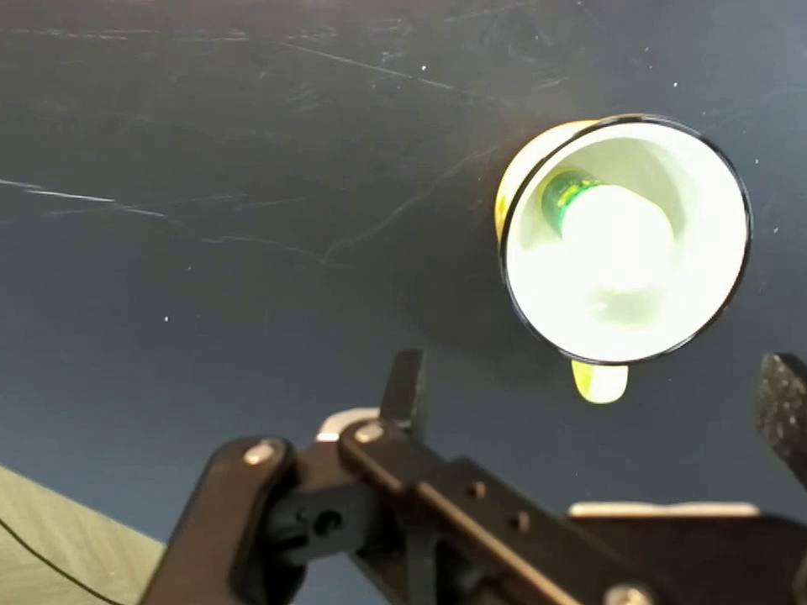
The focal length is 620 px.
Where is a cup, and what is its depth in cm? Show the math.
Position in the image: (635, 154)
Edge pixels: (518, 314), (720, 152)
Size in the image = sqrt((720 - 518)^2 + (314 - 152)^2) = 259 px
Actual size ≈ 9.4 cm
Depth = focal length * actual size / size in the image = 620 * 9.4 / 259 = 22.5 cm
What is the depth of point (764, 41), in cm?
29.2
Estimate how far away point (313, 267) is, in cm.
31.5
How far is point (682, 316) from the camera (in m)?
0.243
